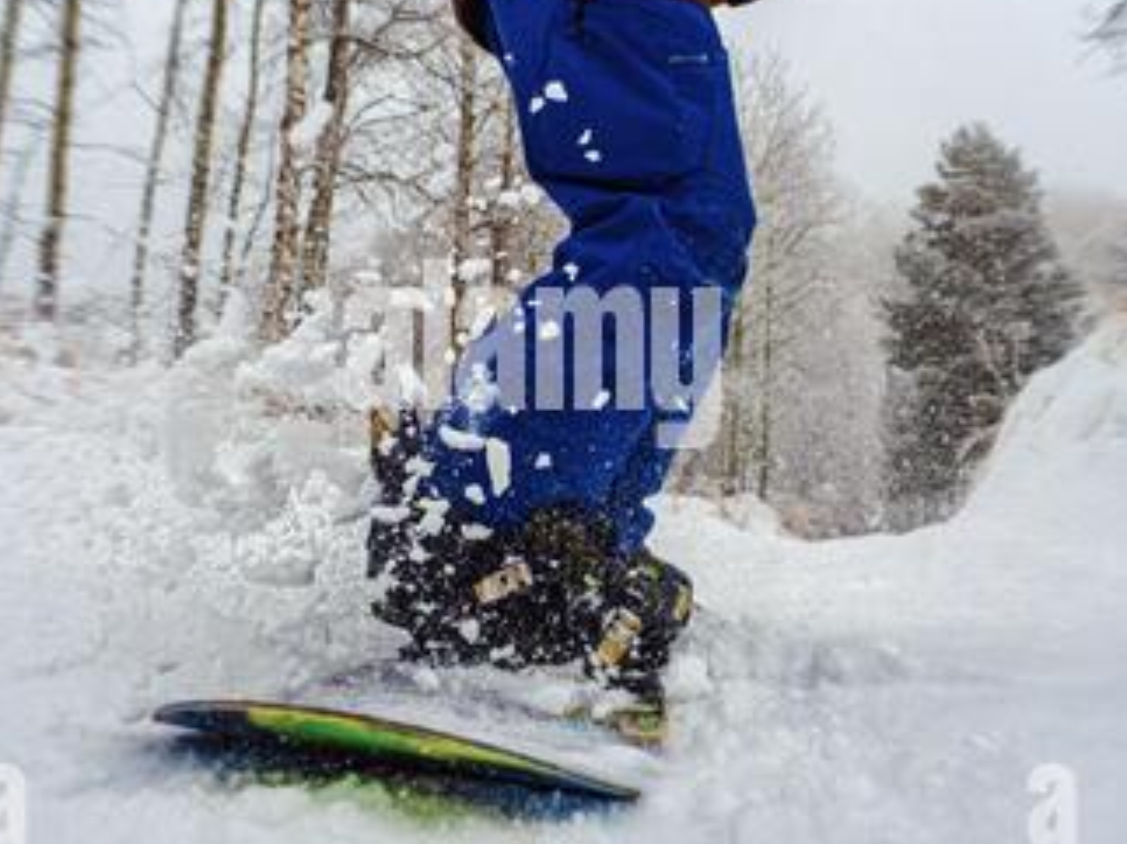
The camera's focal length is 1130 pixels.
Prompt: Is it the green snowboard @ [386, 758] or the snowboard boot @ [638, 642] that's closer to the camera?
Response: the green snowboard

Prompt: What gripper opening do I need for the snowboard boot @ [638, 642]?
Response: 0.11 m

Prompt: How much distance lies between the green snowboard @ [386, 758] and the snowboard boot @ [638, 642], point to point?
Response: 0.43 m

